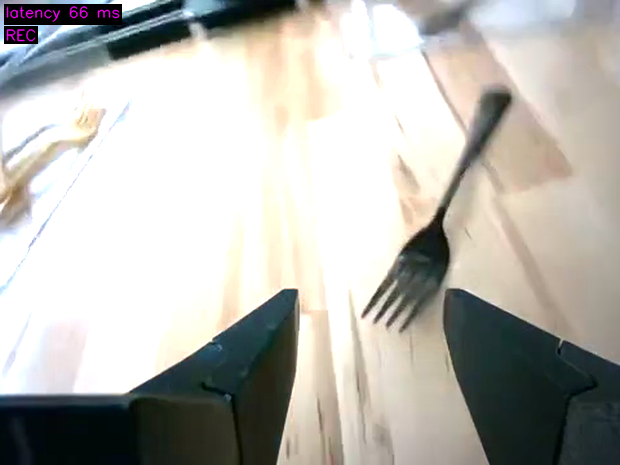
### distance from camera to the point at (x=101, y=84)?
About 38.1 cm.

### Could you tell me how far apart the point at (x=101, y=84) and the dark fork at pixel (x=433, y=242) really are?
The distance is about 33.2 cm.

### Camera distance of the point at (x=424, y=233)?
Depth: 20.5 cm.

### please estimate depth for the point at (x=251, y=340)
Around 7.5 cm.

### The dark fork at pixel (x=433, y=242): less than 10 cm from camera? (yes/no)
No

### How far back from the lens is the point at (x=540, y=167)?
It's roughly 20.9 cm from the lens.

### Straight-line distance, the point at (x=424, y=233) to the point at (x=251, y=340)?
I get 14.7 cm.

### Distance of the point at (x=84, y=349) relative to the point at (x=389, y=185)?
~18.5 cm

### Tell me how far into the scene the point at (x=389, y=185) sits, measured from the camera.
It's about 23.2 cm away.

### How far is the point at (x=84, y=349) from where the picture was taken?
Around 22.6 cm.

